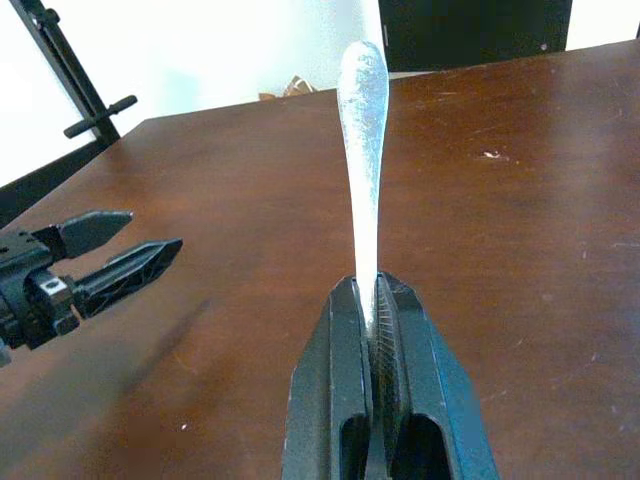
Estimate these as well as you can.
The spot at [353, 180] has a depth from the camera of 11.7 cm.
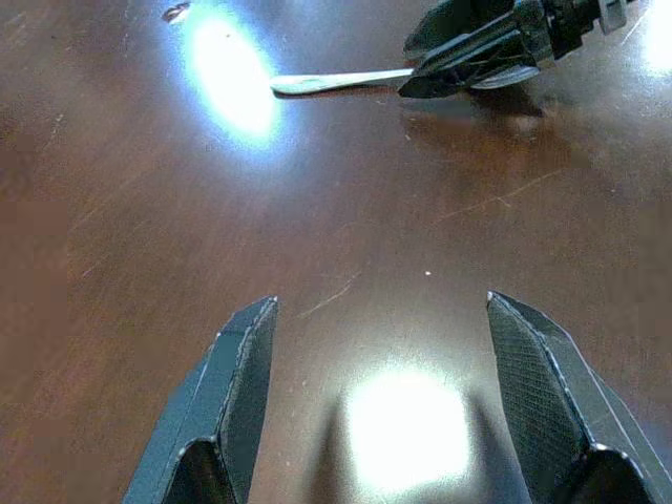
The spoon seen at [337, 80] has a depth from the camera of 27.4 cm.
